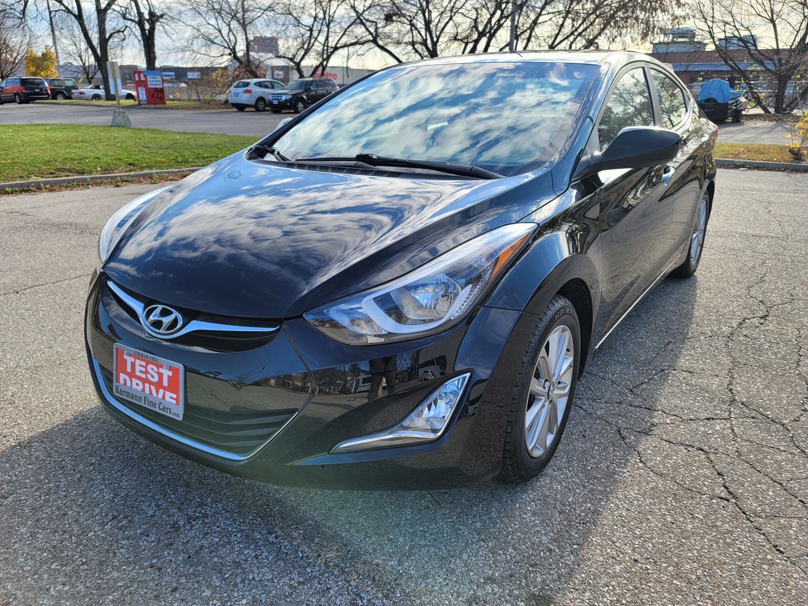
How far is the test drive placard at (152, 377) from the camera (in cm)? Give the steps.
Edges: (114, 343), (181, 420)
Physical span ~ 28.8 cm
Span in the image = sqrt((181 - 114)**2 + (420 - 343)**2) = 102 px
Focal length ~ 580 px
Depth = focal length * physical span / span in the image = 580 * 28.8 / 102 = 163.8 cm
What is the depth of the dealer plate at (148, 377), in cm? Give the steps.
Edges: (115, 343), (181, 420)
Physical span ~ 28.7 cm
Span in the image = sqrt((181 - 115)**2 + (420 - 343)**2) = 101 px
Depth = focal length * physical span / span in the image = 580 * 28.7 / 101 = 164.8 cm
